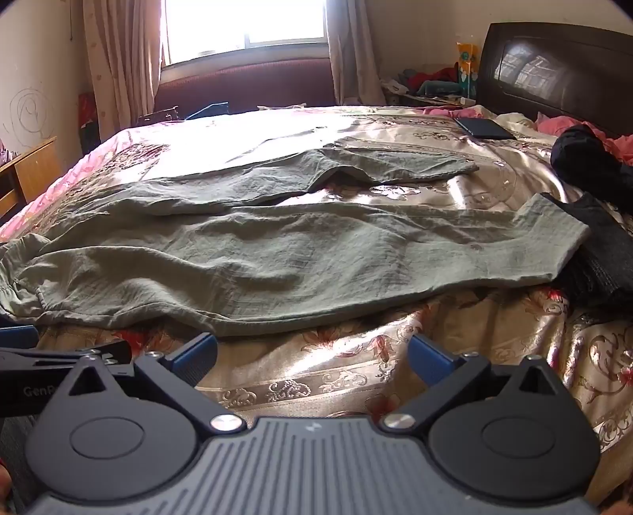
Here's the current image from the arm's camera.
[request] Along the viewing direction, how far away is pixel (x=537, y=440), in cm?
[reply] 4.0 centimeters.
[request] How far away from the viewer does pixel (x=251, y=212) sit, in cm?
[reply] 34.3 centimeters.
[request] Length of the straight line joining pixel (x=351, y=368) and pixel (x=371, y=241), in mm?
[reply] 141 millimeters.
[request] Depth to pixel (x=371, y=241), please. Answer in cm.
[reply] 28.2 centimeters.
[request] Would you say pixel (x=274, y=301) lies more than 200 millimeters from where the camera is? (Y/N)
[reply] Y.
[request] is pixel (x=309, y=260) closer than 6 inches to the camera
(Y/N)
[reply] N.
